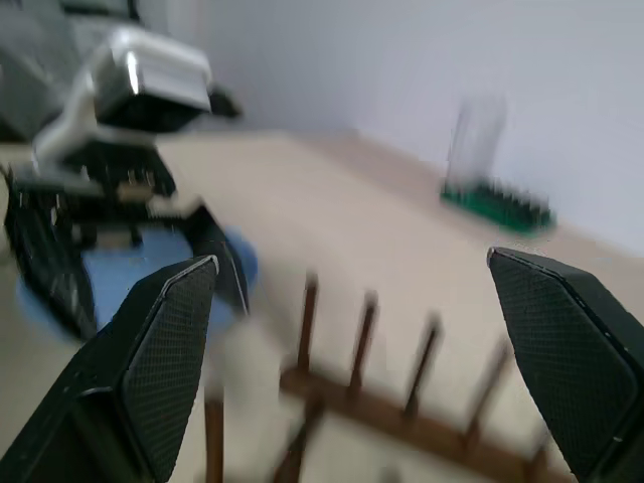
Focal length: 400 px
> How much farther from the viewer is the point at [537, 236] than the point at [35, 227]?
About 39.2 cm.
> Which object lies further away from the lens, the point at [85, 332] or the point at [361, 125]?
I'd go with the point at [361, 125].
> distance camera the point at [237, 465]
Roughly 22.2 cm from the viewpoint.
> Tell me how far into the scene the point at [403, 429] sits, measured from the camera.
Looks like 24.2 cm.
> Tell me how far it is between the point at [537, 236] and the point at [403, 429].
My estimate is 42.4 cm.
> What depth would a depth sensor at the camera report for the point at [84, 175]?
19.3 cm, roughly.
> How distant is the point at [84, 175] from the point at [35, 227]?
About 4.0 cm apart.
